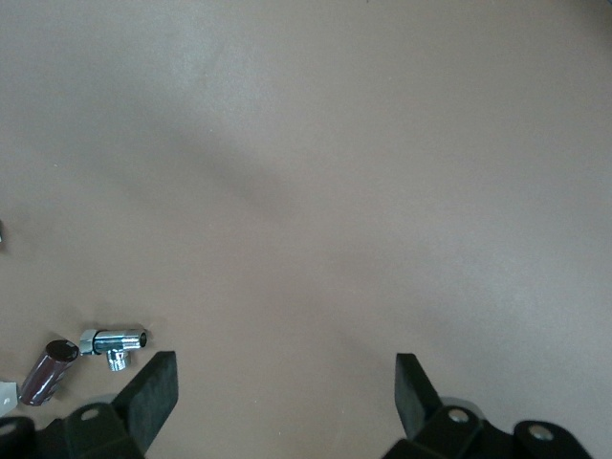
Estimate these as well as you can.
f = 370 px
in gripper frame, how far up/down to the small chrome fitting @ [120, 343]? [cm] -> down 5.9 cm
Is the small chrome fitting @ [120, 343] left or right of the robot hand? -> left
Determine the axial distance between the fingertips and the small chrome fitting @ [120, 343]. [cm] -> 18.3 cm
